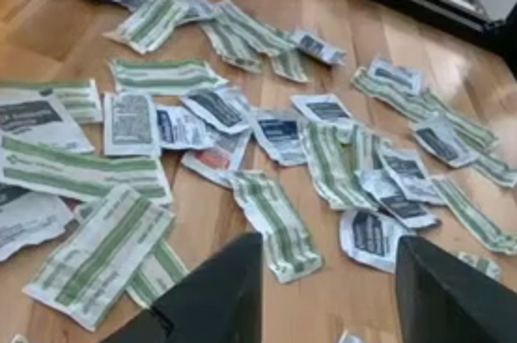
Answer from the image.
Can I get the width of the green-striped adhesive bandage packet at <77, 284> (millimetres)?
34 millimetres
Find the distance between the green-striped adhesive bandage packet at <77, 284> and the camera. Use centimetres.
26.7 centimetres
